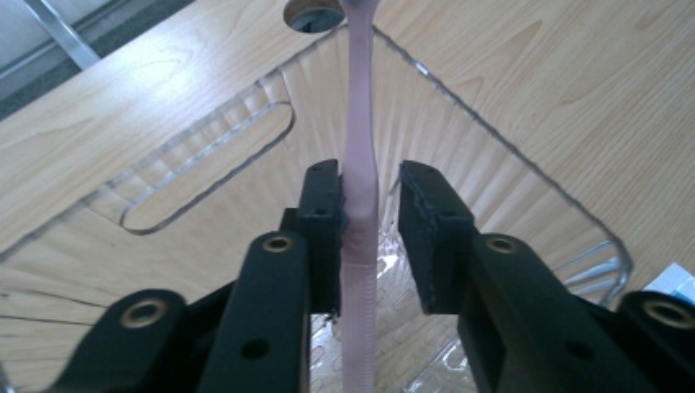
Along the camera's viewing axis, the pink toothbrush near (361, 154) is 4 in out.
A straight line from the point at (310, 248) to the pink toothbrush near (361, 154) would be 1 in long.
Measured from the camera, the farther of the point at (310, 248) and the point at (51, 71) is the point at (51, 71).
